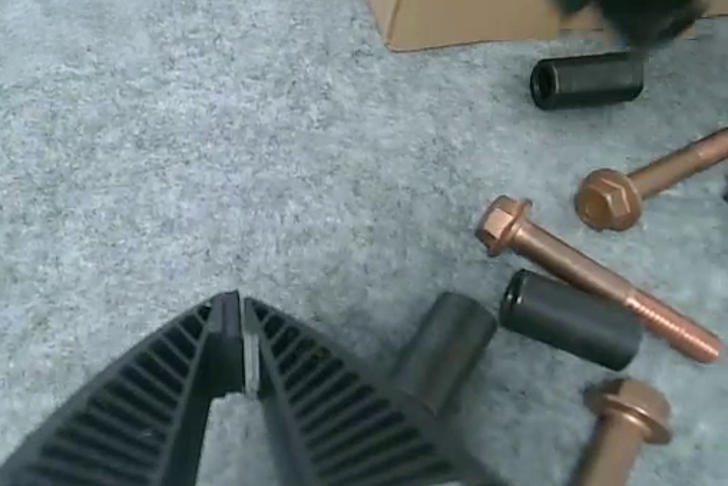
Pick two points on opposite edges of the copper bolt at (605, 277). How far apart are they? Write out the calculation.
Real size: about 7.0 cm
Edge pixels: (485, 215), (705, 328)
Apparent size = sqrt((705 - 485)^2 + (328 - 215)^2) = 247 px
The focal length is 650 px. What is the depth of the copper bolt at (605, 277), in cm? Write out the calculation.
Depth = focal length * real size / apparent size = 650 * 7.0 / 247 = 18.4 cm
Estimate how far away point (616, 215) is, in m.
0.200
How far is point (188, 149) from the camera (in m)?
0.221
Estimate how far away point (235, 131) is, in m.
0.226
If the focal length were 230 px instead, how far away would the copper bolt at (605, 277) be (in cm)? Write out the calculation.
Depth = focal length * real size / apparent size = 230 * 7.0 / 247 = 6.5 cm
